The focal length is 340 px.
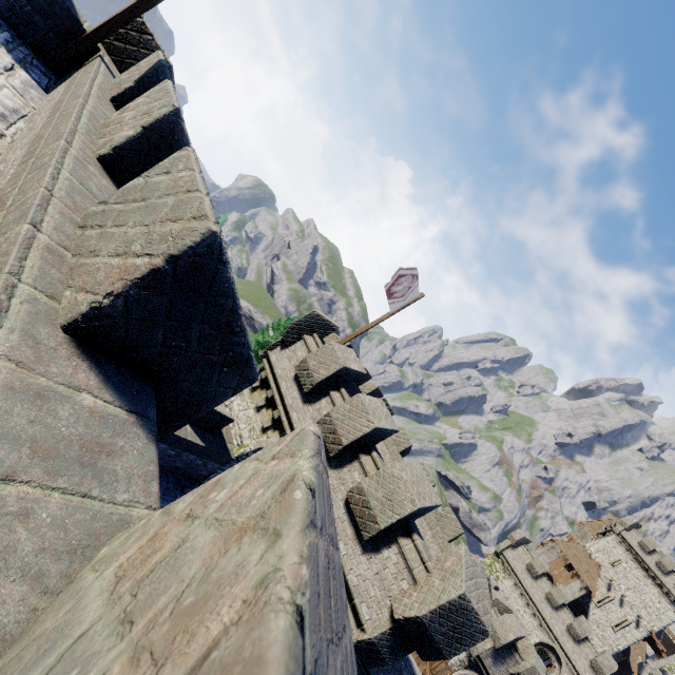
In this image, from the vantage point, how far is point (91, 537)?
1.33m

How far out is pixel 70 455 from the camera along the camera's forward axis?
144cm

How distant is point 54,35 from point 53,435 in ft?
27.5

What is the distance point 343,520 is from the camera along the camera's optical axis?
9.84m

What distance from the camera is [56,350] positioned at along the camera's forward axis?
1.67 m

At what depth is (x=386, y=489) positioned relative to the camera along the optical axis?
9.39 m

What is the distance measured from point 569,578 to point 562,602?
37.7 feet

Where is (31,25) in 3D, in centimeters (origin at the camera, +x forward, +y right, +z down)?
(588, -534, -543)

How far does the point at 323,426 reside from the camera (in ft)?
37.0

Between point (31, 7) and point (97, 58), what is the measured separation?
4.41ft

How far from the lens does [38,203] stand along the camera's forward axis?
7.13ft

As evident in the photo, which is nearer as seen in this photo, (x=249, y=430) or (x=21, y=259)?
(x=21, y=259)

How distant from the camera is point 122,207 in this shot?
2.33m

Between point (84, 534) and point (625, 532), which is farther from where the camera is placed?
point (625, 532)

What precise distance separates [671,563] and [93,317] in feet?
226

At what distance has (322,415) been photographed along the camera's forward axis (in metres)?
11.9

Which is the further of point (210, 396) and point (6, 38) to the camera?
point (6, 38)

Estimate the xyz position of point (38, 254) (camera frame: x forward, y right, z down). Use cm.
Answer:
(192, -170, -47)

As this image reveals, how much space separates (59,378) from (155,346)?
20.3 inches

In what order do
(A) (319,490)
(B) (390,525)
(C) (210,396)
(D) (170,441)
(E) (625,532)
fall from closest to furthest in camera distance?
(A) (319,490) → (C) (210,396) → (B) (390,525) → (D) (170,441) → (E) (625,532)

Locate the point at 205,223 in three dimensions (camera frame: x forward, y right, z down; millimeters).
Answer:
(1766, -692, -599)

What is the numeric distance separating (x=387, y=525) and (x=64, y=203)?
9.39 metres

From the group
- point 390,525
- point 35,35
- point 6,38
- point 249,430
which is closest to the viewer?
point 6,38
